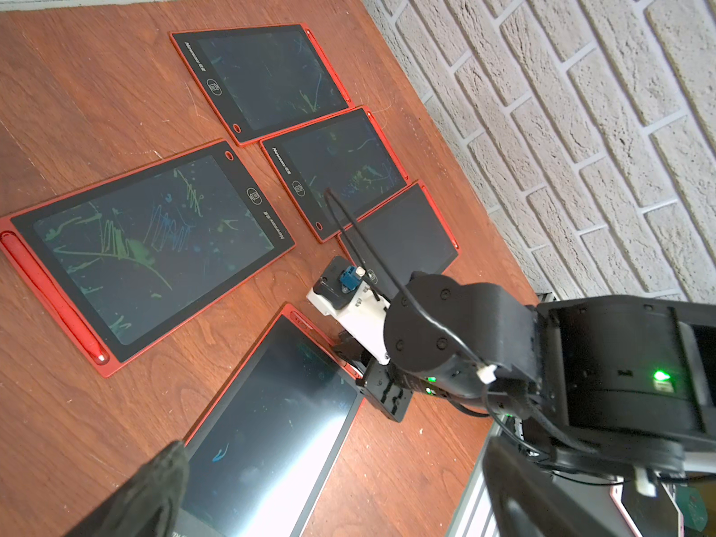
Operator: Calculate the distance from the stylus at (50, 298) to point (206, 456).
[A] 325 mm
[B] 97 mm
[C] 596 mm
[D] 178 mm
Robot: D
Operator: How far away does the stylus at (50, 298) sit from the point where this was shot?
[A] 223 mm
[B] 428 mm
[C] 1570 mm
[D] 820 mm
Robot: A
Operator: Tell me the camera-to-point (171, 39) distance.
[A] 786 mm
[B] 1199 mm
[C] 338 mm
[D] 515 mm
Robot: C
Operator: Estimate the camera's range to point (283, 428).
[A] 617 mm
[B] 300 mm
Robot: B
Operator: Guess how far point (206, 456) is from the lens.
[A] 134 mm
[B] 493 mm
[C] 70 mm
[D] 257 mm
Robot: D
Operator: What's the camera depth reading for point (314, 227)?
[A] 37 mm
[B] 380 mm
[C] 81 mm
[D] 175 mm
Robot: B
